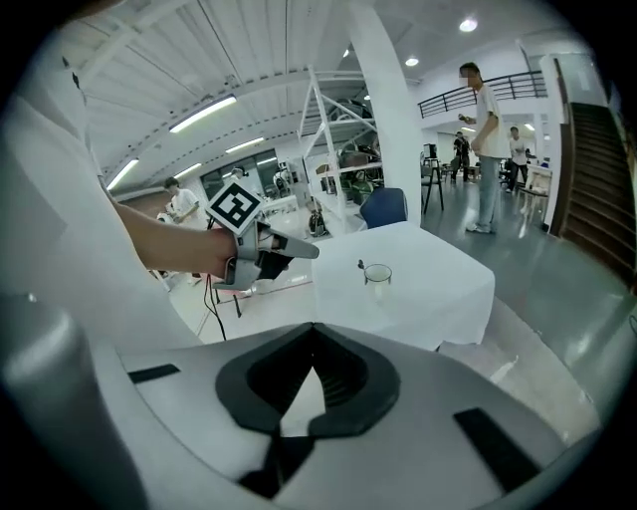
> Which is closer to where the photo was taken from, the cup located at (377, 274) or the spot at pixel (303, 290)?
the cup located at (377, 274)
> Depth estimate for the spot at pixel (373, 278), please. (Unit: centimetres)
42.9 centimetres
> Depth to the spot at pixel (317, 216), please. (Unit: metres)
2.550 metres
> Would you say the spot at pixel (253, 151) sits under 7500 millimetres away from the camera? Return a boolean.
true
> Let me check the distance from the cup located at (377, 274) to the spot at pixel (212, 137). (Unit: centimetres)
467.6 centimetres
